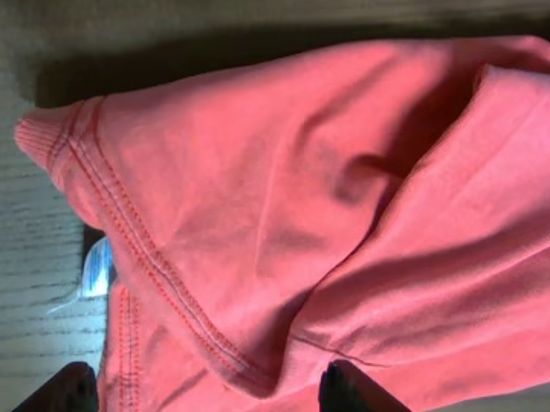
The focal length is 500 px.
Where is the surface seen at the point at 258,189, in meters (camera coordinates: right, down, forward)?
(-0.007, -0.006, 0.188)

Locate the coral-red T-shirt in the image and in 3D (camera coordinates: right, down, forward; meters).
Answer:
(359, 196), at (0.033, -0.004, 0.204)

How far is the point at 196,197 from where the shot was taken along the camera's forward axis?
0.178 metres

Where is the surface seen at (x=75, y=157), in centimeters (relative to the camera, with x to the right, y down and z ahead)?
(-6.5, -1.6, 15.6)

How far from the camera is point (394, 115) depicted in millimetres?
203

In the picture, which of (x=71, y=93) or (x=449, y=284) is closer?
(x=71, y=93)

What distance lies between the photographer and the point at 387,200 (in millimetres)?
208

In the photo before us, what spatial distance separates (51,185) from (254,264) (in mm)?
84

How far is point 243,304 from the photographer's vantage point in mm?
196

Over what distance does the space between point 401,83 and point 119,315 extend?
0.143 meters

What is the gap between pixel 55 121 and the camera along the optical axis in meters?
0.157

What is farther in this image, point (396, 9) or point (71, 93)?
point (396, 9)

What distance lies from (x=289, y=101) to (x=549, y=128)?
0.364 ft

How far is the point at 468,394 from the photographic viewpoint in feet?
0.879

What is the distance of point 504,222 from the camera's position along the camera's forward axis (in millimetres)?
232

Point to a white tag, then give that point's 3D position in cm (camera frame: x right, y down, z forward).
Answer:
(92, 269), at (-7.4, 2.6, 19.2)

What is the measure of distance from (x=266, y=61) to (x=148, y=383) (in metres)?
0.141

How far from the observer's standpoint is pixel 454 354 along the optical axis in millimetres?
254

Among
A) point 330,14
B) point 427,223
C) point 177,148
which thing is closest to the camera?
point 177,148
